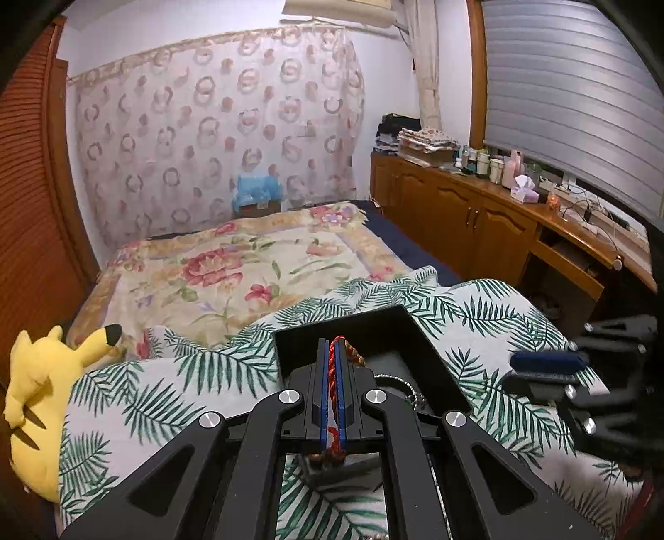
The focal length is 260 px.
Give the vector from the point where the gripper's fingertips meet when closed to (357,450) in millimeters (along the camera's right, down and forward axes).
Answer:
(8, 17, -64)

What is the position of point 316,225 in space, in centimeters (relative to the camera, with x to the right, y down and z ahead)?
(-7.4, -28.0, 122.1)

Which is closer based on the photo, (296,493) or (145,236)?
(296,493)

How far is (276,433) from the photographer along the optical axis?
62 mm

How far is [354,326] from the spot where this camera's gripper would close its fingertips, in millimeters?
107

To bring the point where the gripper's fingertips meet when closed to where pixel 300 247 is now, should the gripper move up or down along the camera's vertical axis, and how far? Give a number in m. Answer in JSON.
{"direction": "up", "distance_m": 0.183}

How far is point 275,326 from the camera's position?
0.641m

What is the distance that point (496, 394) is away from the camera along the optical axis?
8.25 inches

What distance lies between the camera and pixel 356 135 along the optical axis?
181.8cm

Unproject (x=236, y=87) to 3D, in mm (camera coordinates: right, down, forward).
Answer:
(-674, -1385, 1318)

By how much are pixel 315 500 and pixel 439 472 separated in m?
0.147

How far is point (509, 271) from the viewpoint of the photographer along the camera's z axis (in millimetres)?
1064

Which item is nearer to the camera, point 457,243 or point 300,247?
point 300,247

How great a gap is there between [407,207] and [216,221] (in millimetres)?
1457

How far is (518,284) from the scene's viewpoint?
1035 mm

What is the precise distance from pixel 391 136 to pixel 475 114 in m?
0.702

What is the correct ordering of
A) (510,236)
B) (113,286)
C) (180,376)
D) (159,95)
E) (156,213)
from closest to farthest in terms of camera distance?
(180,376) < (113,286) < (510,236) < (159,95) < (156,213)

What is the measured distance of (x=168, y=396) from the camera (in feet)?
0.681

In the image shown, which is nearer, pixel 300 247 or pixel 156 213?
pixel 300 247

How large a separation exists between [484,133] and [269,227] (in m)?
1.613

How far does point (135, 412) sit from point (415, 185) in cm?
180.7

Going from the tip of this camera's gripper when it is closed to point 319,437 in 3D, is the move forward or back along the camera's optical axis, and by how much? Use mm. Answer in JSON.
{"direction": "back", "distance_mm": 64}

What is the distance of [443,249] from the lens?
1.518m

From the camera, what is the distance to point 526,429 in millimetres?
169

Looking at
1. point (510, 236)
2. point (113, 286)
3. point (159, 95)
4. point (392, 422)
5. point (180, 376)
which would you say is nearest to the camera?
point (392, 422)

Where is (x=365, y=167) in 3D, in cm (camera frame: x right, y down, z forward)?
(29.1, -99.9, 203.6)

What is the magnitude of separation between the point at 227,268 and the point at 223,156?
1153 mm
